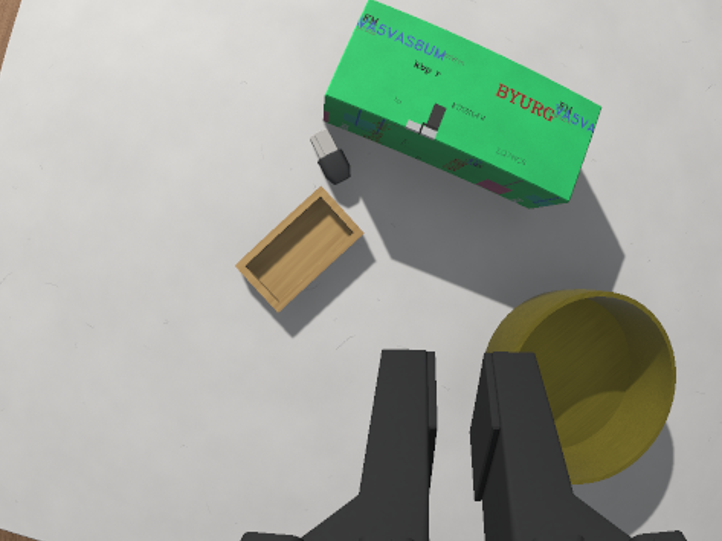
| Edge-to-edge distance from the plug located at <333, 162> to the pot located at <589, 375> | 13.1 centimetres |
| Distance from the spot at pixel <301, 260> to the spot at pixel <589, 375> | 20.5 centimetres |
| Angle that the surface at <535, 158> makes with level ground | 0° |
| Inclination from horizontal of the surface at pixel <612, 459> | 88° |
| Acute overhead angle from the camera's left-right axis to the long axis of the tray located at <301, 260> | 42° |
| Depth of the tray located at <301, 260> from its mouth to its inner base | 0.8 centimetres |
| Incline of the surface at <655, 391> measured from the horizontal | 88° |
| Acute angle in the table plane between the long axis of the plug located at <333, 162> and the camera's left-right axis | 62° |
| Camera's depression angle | 85° |
